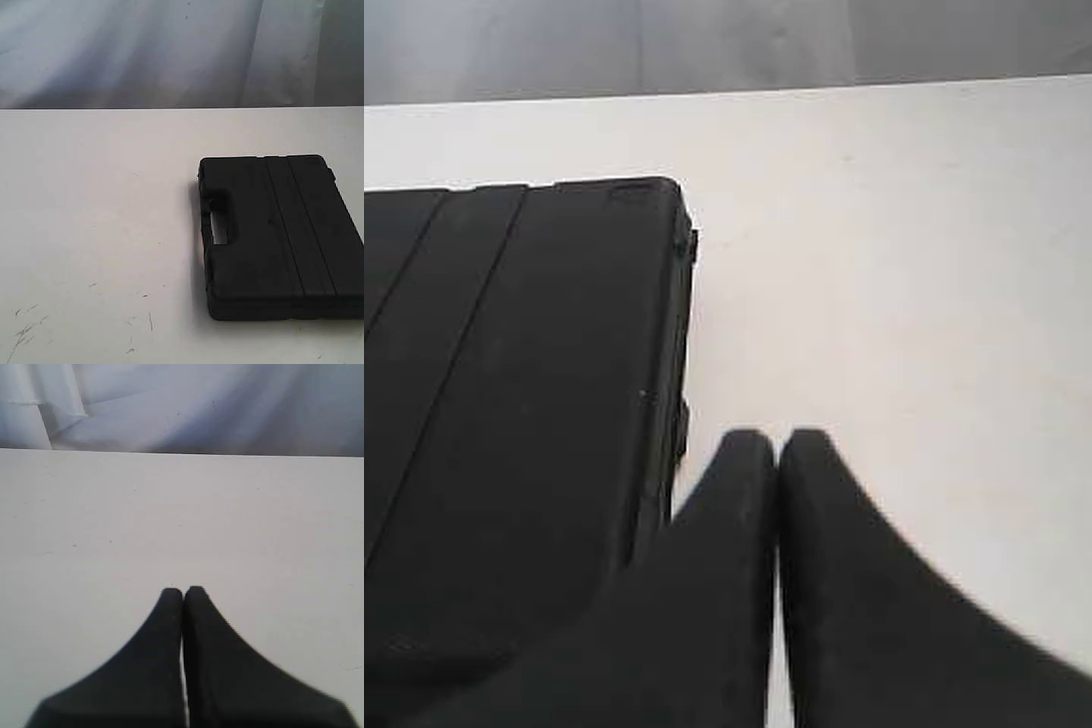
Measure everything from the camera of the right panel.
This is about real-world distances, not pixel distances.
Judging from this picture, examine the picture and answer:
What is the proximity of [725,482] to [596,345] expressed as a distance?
0.249 meters

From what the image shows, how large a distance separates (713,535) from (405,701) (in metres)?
0.194

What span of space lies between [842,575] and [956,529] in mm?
274

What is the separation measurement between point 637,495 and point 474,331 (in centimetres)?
10.7

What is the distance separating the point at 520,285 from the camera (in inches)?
14.93

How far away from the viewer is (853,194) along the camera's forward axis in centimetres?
53.9

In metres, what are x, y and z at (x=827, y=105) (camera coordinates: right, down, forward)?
(0.069, -0.180, 0.638)

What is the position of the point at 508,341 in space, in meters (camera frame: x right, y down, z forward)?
(-0.081, -0.008, 0.350)

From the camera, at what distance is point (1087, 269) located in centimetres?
46.4

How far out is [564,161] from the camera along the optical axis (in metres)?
0.595

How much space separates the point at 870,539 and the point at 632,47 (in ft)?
2.563

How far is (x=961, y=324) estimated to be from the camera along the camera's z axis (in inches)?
17.15

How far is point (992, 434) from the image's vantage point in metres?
0.379

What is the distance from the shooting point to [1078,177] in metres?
0.537

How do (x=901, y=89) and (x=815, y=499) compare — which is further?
(x=901, y=89)

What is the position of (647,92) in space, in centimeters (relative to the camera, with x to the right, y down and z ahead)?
(-7.3, -24.6, 83.4)

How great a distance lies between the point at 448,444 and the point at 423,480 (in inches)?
0.64

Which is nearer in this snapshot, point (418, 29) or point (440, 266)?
point (440, 266)

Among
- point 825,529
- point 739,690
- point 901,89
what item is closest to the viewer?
point 739,690

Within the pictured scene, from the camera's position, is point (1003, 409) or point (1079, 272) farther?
point (1079, 272)

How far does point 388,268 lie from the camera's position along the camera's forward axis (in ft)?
1.310

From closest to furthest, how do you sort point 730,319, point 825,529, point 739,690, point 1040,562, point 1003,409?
point 739,690 < point 825,529 < point 1040,562 < point 1003,409 < point 730,319

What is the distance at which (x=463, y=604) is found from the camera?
0.850ft
